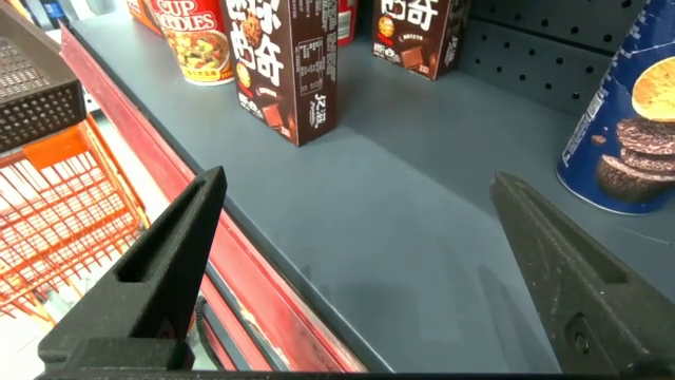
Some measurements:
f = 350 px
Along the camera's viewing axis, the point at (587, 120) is 23 cm out.
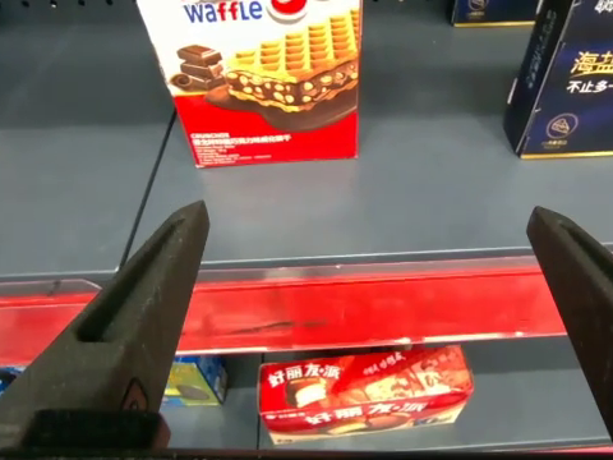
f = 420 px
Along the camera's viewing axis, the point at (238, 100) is 22 cm out.
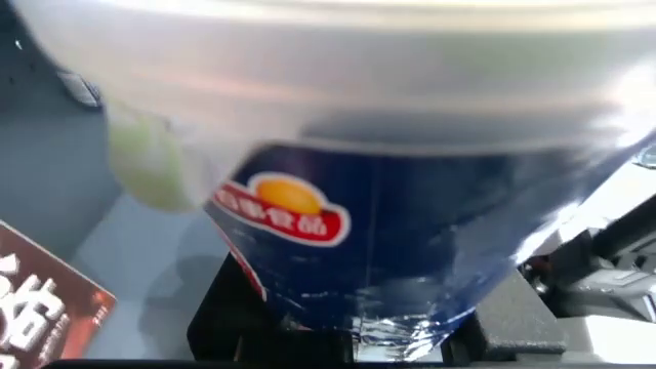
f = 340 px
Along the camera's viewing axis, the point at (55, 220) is 27 cm out.
